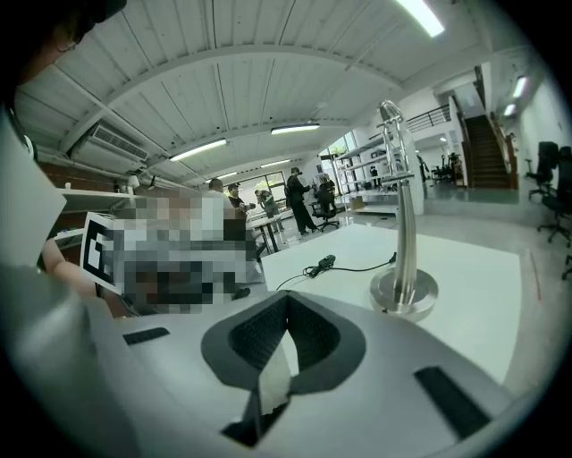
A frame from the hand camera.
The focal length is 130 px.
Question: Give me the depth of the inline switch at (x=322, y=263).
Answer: 0.41 meters or so.

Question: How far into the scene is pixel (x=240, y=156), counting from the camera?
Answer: Estimated at 4.07 meters.

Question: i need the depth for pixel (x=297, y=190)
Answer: Maybe 3.07 meters.

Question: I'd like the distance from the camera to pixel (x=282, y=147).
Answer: I'd say 4.30 meters.

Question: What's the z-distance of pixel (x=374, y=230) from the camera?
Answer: 0.61 meters or so.

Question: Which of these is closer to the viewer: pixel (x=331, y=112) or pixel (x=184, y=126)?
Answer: It's pixel (x=184, y=126).

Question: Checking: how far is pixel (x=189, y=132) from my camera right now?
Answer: Depth: 2.00 meters.

